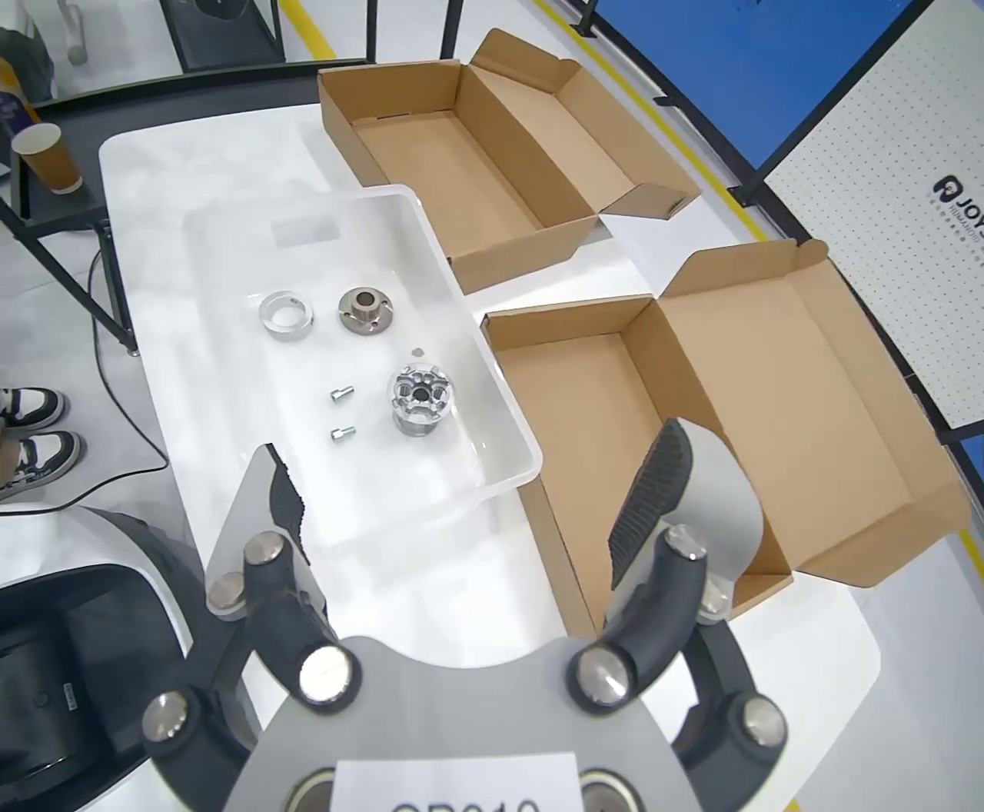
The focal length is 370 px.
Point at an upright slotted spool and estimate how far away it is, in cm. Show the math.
Location: (417, 400)
Endpoints: (390, 400), (453, 400)
Span in the image = 453 - 390 = 63 px
True span ≈ 5.2 cm
Distance from the camera = focal length · true span / span in the image = 370 · 5.2 / 63 = 30.5 cm
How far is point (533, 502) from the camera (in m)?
0.319
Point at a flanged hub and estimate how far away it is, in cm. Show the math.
Location: (364, 310)
Endpoints: (338, 311), (393, 311)
Span in the image = 393 - 338 = 55 px
True span ≈ 5.5 cm
Distance from the camera = focal length · true span / span in the image = 370 · 5.5 / 55 = 37.0 cm
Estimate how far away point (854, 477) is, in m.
0.353
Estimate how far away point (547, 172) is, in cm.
47.5
